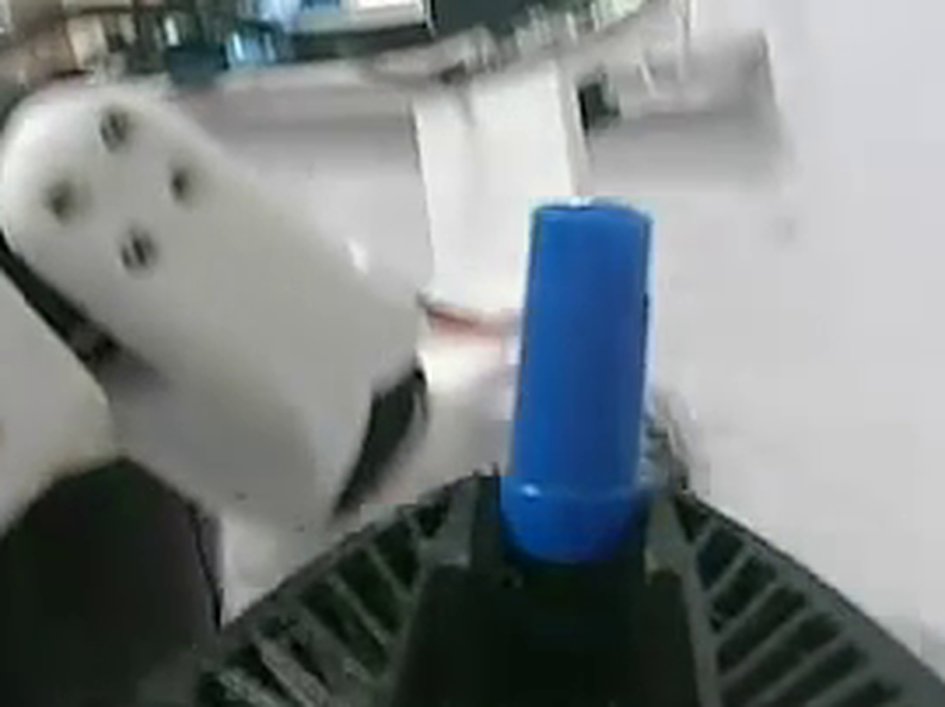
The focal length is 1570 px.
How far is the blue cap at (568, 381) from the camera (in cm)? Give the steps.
Actual size ≈ 1.0 cm
Opposite edges: (519, 376), (647, 391)
Size in pixels = √((647 − 519)² + (391 − 376)²) = 129 px
Depth = focal length × actual size / size in pixels = 1570 × 1.0 / 129 = 12.2 cm
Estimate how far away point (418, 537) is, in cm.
11.9
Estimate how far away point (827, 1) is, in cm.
71.2
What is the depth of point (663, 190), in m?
0.843
